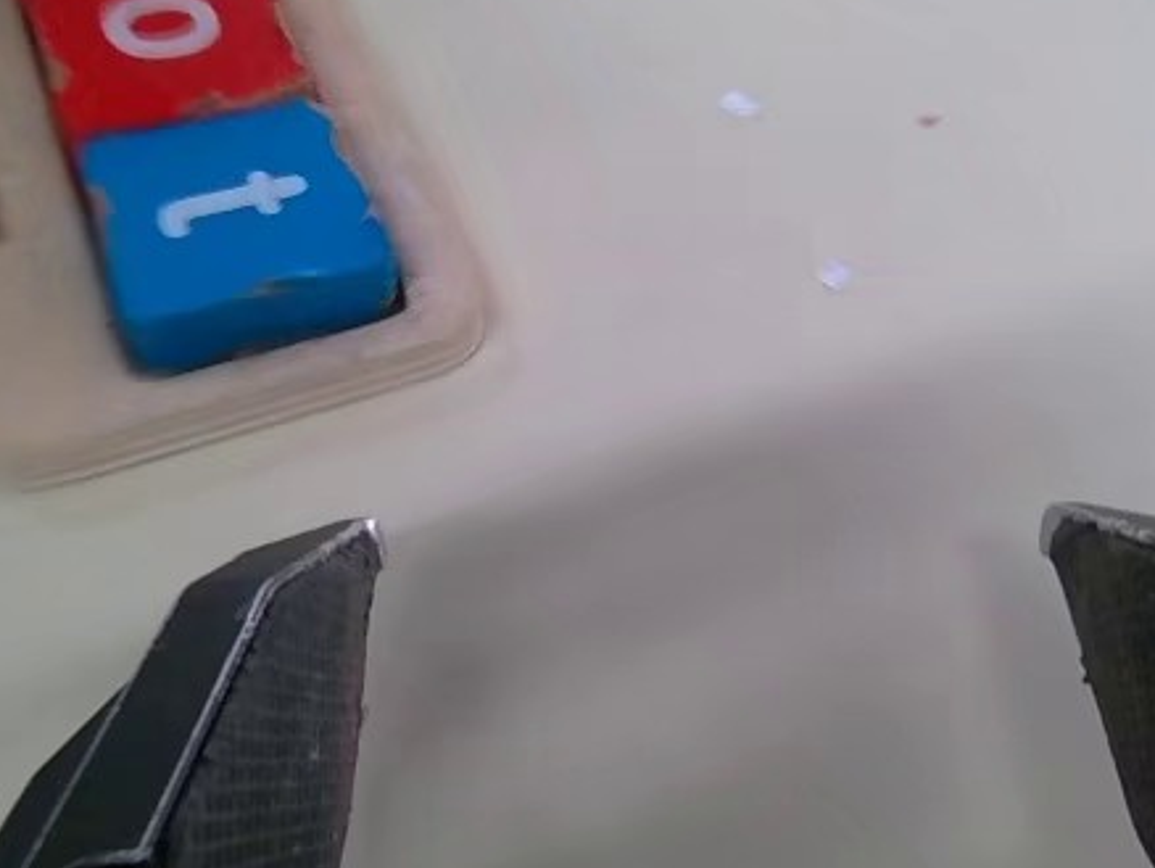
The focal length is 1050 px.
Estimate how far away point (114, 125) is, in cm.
12.7
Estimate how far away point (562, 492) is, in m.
0.118
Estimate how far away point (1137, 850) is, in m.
0.098
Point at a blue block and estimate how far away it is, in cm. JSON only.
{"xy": [246, 244], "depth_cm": 12.0}
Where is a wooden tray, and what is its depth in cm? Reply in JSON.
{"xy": [46, 391], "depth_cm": 11.5}
